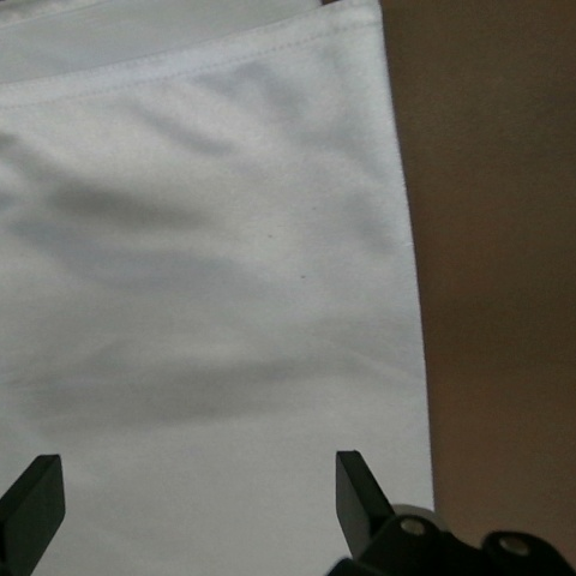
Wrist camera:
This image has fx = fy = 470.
the cloth at <135, 269> sideways distance from gripper: 0.035 meters to the left.
TCP to the cloth at <135, 269> along tool axis: 0.067 meters.
